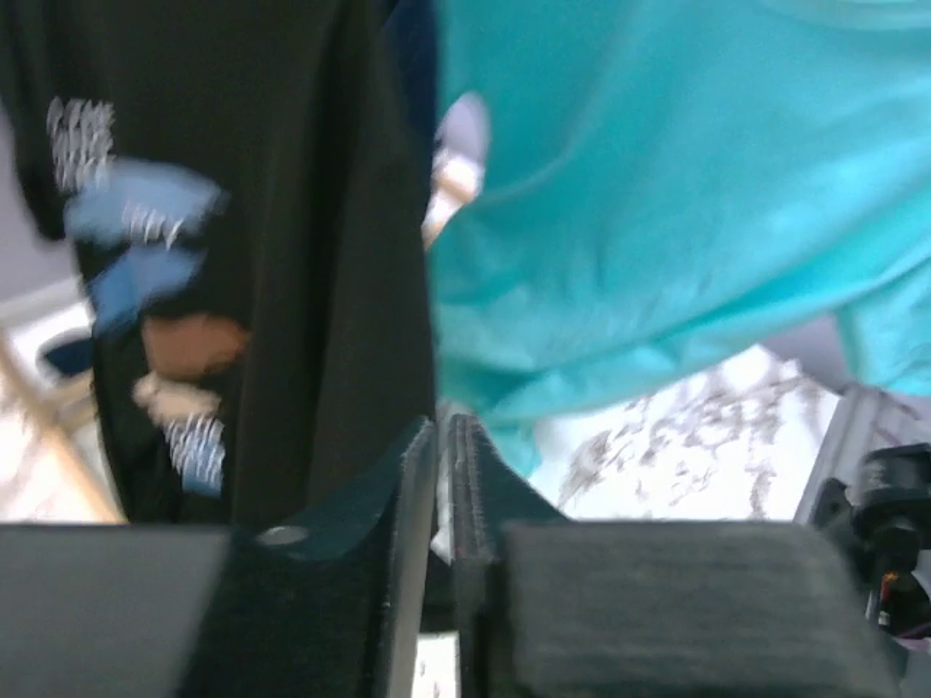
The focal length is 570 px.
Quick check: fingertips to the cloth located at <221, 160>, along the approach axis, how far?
About 7.6 in.
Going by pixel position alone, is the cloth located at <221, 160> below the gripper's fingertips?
No.
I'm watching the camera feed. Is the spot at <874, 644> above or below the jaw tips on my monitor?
Below.
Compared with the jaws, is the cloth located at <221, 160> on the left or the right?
Left.
